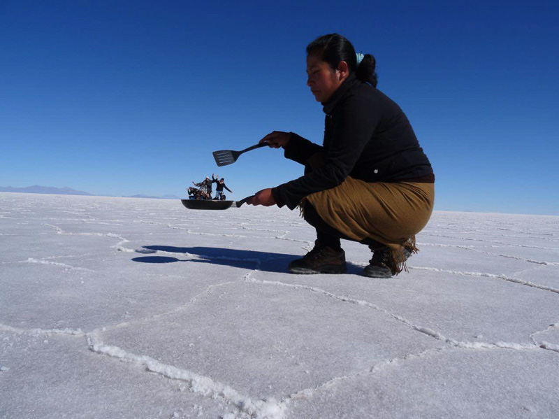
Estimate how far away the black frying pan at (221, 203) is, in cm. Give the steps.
Edges: (181, 201), (252, 198)
True span ≈ 31.1 cm
Span in the image = √((252 − 181)² + (201 − 198)²) = 71 px
Focal length ≈ 330 px
Depth = focal length × true span ÷ span in the image = 330 × 31.1 ÷ 71 = 144.5 cm
